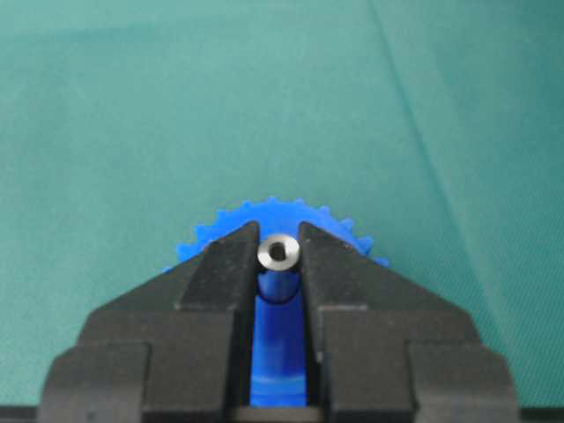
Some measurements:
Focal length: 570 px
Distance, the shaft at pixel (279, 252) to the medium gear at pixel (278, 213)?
0.045 metres.
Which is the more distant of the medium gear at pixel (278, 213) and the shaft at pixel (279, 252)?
The medium gear.
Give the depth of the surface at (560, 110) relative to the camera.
0.262 metres.
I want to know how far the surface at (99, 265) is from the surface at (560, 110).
0.214 metres.
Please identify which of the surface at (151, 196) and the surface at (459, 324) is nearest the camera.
The surface at (459, 324).
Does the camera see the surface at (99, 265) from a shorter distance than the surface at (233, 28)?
Yes.
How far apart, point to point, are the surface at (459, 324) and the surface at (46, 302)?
0.174 metres.
